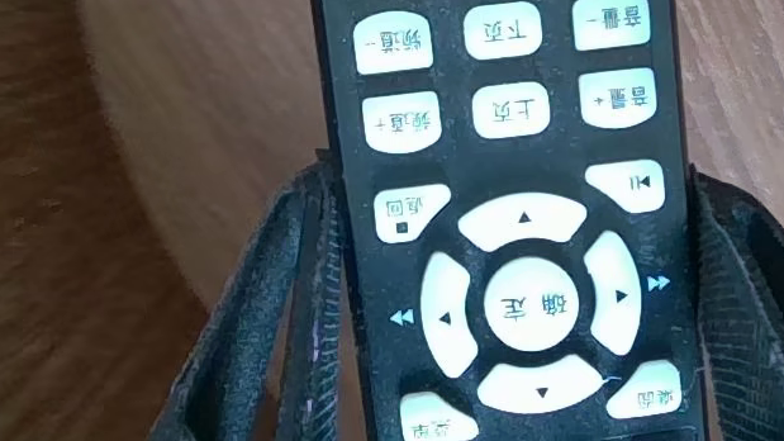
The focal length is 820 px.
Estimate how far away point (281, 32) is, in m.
0.18
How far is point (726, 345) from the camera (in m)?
0.10
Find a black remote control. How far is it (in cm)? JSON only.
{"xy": [504, 133], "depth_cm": 10.7}
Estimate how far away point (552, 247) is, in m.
0.11
